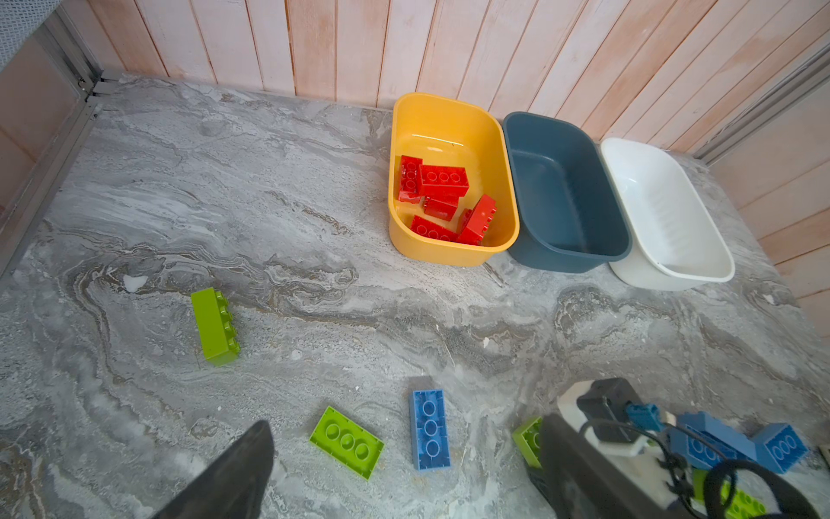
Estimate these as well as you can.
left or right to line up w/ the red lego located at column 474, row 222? right
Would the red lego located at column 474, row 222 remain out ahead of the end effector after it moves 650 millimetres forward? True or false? false
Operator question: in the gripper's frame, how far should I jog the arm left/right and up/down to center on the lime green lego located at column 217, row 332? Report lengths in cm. left by 17.3 centimetres, then down by 8.3 centimetres
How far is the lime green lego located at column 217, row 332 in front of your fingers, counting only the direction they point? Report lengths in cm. about 14.9 centimetres
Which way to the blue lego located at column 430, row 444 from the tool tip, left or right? right
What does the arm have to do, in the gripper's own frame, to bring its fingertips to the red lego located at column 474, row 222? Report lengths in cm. right by 8.0 centimetres, then down by 2.8 centimetres, then forward by 27.2 centimetres
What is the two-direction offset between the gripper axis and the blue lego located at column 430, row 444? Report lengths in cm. right by 2.2 centimetres, then down by 17.9 centimetres
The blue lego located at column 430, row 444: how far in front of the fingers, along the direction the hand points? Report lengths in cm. about 11.2 centimetres
